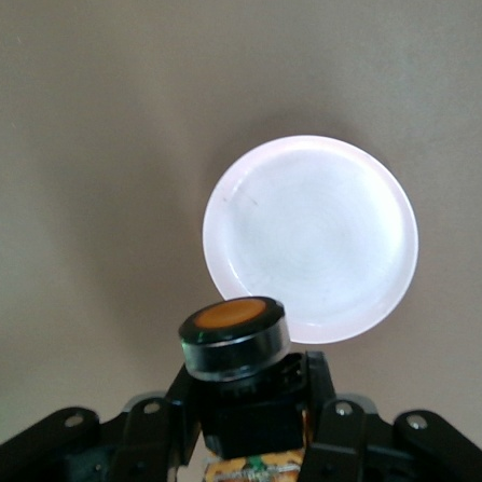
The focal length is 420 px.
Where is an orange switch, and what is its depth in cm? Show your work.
Location: (233, 338)
Edges: (183, 350), (287, 329)
Apparent size = √((287 − 183)² + (350 − 329)²) = 106 px
Physical size ≈ 3.4 cm
Distance from the camera = focal length × physical size ÷ apparent size = 420 × 3.4 ÷ 106 = 13.5 cm
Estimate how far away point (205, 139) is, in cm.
37.1
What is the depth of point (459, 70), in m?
0.324
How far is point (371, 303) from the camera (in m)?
0.369
